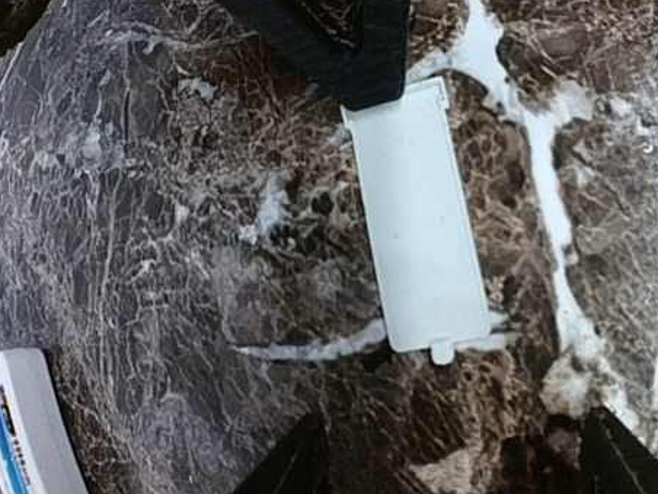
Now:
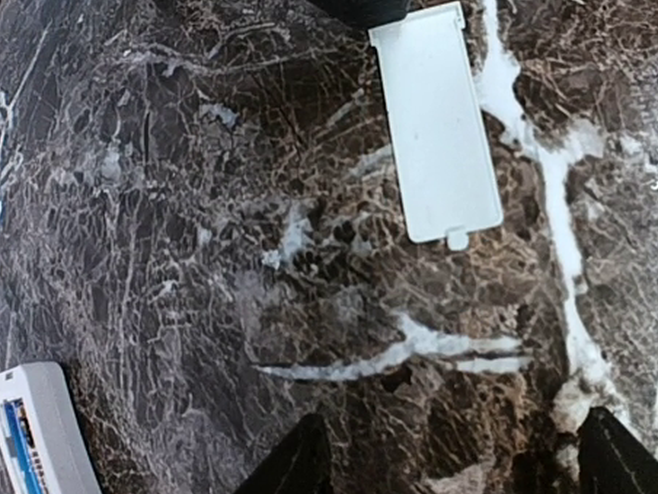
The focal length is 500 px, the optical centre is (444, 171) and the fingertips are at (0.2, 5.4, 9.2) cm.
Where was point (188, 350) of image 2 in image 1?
[166, 331]
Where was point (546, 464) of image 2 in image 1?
[537, 449]
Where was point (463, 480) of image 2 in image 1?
[449, 466]
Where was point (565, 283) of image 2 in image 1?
[554, 253]
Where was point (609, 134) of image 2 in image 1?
[598, 96]
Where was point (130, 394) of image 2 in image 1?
[110, 379]
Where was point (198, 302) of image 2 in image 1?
[176, 281]
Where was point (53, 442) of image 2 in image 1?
[34, 430]
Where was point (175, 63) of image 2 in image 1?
[155, 40]
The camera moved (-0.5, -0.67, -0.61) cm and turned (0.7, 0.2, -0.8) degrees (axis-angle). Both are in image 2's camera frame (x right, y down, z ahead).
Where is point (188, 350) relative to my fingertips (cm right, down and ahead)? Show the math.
Same point in image 1: (166, 331)
Lens distortion: too large to triangulate
Depth by eye ≈ 12.9 cm
Right of the camera ≈ -7.6 cm
Down from the camera ≈ 5.3 cm
From the fingertips = (right, down, depth) - fingertips = (-7.6, 5.3, 12.9) - (0.2, 5.4, 9.2) = (-7.8, -0.1, 3.7) cm
Would closing now pinch that exact spot? no
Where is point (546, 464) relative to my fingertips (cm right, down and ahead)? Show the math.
Same point in image 1: (537, 449)
Lens distortion: too large to triangulate
Depth by eye ≈ 10.6 cm
Right of the camera ≈ 2.5 cm
Down from the camera ≈ 7.1 cm
From the fingertips = (right, down, depth) - fingertips = (2.5, 7.1, 10.6) - (0.2, 5.4, 9.2) = (2.3, 1.7, 1.4) cm
Would closing now pinch that exact spot? no
